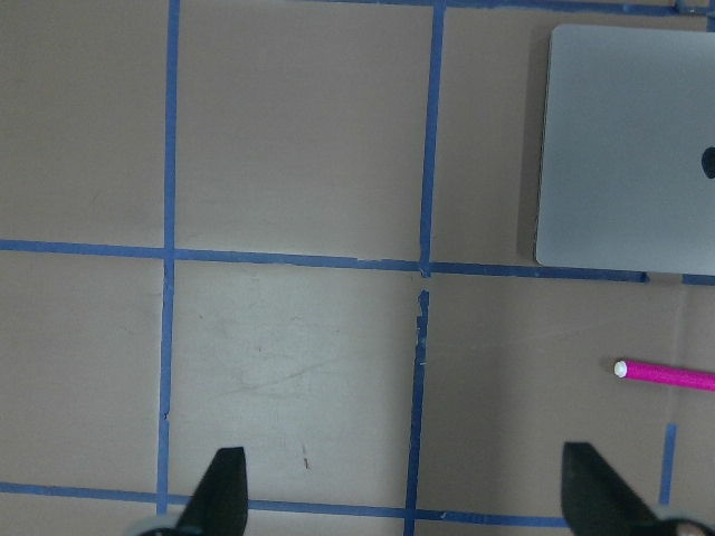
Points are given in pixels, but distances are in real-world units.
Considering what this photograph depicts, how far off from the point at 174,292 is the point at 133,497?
20.8 cm

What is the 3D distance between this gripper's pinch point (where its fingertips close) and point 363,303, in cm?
32.9

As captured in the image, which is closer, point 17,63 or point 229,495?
point 229,495

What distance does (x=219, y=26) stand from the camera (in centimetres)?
47.1

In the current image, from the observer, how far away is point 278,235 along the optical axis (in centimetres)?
48.5

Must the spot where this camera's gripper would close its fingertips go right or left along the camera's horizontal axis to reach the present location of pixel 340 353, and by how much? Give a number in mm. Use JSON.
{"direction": "left", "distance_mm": 32}

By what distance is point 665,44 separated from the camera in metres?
0.456

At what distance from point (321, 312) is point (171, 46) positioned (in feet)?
0.918

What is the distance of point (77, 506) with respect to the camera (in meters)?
0.510

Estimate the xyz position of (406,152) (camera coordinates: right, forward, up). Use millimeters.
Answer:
(42, 476, 108)

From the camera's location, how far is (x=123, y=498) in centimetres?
50.8

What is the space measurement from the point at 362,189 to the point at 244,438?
0.264 metres

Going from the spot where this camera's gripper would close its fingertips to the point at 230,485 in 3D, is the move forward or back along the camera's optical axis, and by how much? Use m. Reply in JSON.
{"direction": "back", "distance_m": 0.031}

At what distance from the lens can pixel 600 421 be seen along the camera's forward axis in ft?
1.613

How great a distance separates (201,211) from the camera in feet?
1.591

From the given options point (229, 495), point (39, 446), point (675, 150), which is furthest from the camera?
point (39, 446)

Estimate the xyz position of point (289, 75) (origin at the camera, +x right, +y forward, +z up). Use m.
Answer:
(-0.064, 0.473, 0.178)

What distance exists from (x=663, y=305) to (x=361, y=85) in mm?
346

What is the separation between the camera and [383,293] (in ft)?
1.597

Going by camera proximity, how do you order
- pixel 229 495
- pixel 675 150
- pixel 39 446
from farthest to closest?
pixel 39 446, pixel 675 150, pixel 229 495

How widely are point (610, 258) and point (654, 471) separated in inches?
8.34

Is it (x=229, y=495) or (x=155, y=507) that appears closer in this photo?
(x=229, y=495)

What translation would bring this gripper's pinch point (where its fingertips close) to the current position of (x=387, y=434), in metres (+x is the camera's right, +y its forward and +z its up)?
(0.013, 0.337, -0.101)

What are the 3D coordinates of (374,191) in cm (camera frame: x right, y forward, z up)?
(1.3, 48.0, 7.3)

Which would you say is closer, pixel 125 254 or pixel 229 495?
pixel 229 495

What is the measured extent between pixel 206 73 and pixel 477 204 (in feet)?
0.908

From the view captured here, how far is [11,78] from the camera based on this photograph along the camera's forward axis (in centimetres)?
47.8
